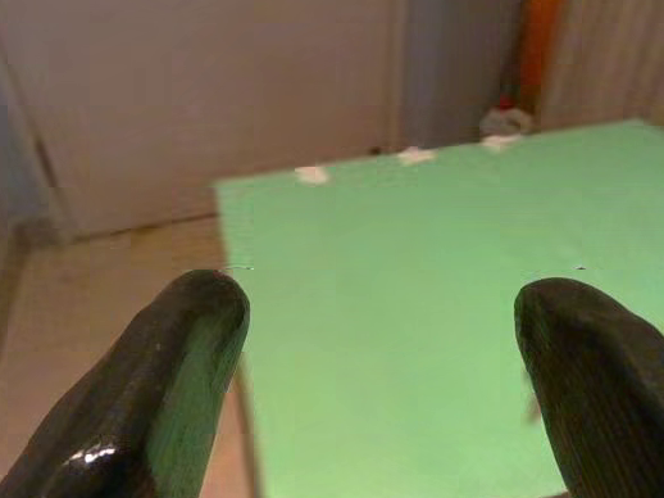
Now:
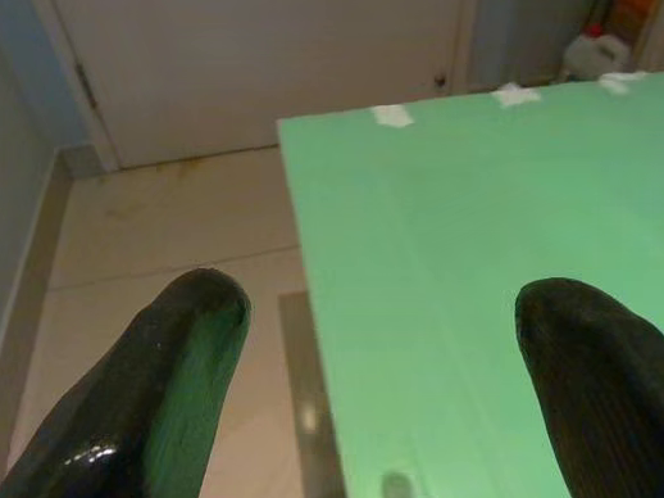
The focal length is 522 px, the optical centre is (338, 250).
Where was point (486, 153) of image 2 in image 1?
[388, 202]
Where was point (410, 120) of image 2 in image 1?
[326, 177]
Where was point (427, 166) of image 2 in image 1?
[339, 214]
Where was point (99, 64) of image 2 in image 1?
[58, 142]
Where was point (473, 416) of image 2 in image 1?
[363, 398]
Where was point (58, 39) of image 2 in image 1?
[20, 120]
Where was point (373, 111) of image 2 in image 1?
[296, 171]
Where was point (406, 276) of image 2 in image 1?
[316, 298]
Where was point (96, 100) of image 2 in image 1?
[54, 175]
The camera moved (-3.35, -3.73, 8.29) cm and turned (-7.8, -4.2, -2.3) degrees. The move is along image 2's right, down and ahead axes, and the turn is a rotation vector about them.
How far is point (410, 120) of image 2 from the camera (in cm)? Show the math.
Match in image 1: (326, 177)
Lens distortion: small
Without the rotation = (326, 177) rotated by (7.8, 4.2, 2.3) degrees = (369, 103)
Parallax in x = 369 - 410 = -41 px
Pixels from centre = 369 - 338 = 31 px
Depth = (focal length * move right - pixels from centre * move ahead) / parallax = (522 * (-3.35) - 31 * 8.29) / (-41) = (-1748.7 - 256.99) / (-41) = -2005.69 / (-41) = 48.9 cm
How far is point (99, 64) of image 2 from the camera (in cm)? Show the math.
Match in image 1: (58, 142)
Lens distortion: small
Without the rotation = (58, 142) rotated by (7.8, 4.2, 2.3) degrees = (102, 60)
Parallax in y = 60 - 64 = -4 px, too small to triangulate
Depth ≈ 100.5 cm
